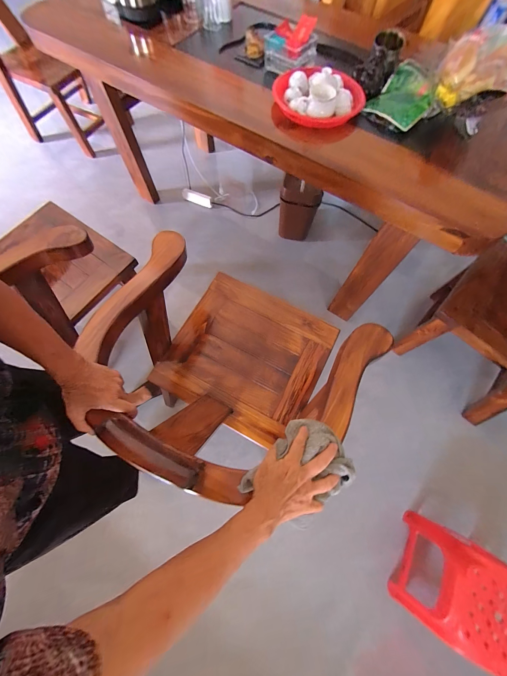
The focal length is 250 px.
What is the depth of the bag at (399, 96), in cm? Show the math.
Endpoints: (419, 65), (374, 116)
True size ≈ 19.9 cm
Size in the image = √((419 - 374)² + (116 - 65)²) = 68 px
Depth = focal length · true size / size in the image = 250 · 19.9 / 68 = 73.2 cm
